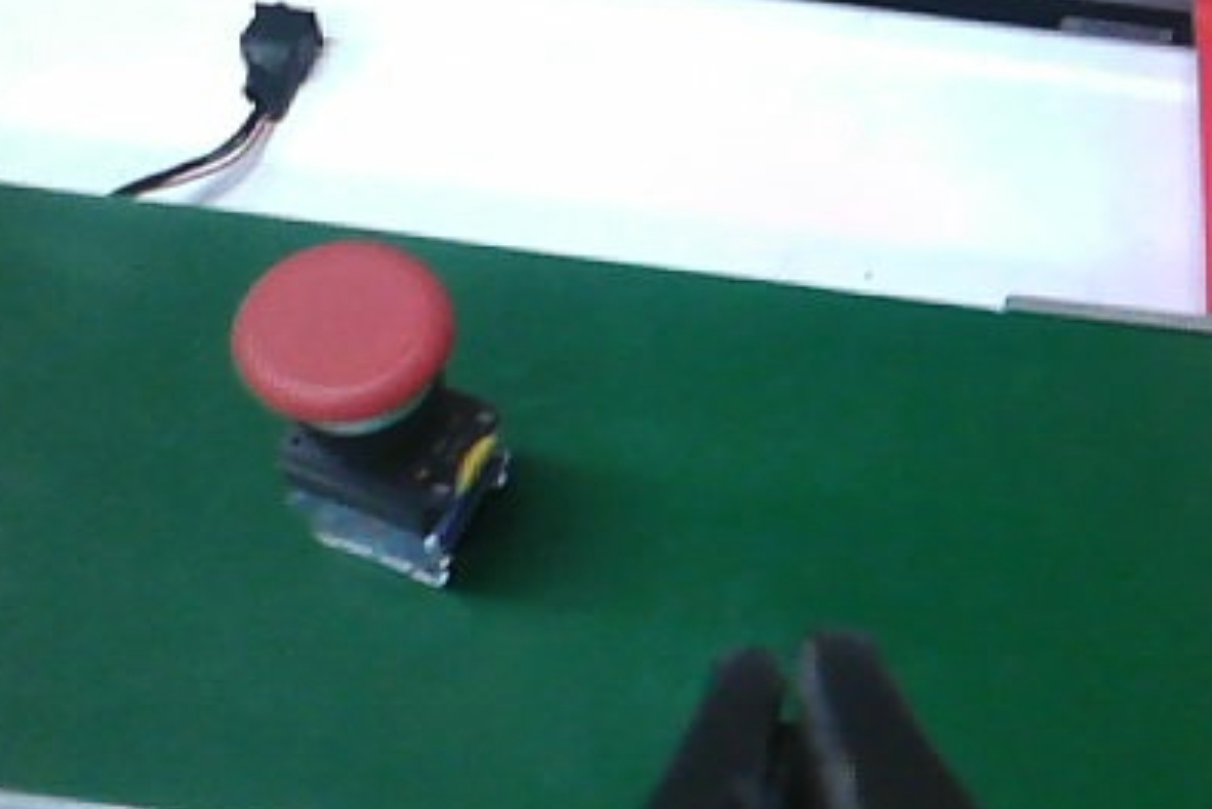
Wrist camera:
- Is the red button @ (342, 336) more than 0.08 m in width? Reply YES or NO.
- NO
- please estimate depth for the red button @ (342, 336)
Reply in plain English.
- The camera sees the red button @ (342, 336) at a depth of 27.0 cm.
